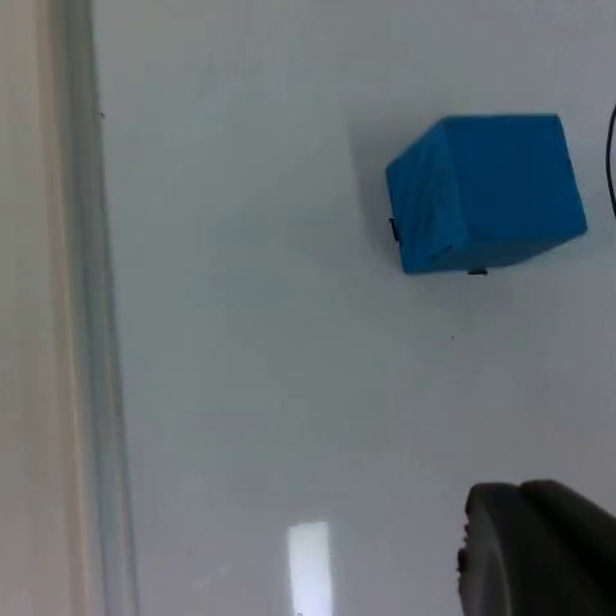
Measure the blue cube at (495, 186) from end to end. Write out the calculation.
Actual span ≈ 7.1 cm
Opposite edges: (393, 212), (571, 168)
Apparent span = √((571 − 393)² + (212 − 168)²) = 183 px
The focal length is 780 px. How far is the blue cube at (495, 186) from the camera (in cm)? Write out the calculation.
Distance = focal length × actual span / apparent span = 780 × 7.1 / 183 = 30.3 cm
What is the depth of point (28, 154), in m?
0.31
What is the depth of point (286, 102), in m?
0.35
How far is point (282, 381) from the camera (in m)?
0.31
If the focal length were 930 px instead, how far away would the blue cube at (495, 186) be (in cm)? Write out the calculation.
Distance = focal length × actual span / apparent span = 930 × 7.1 / 183 = 36.1 cm
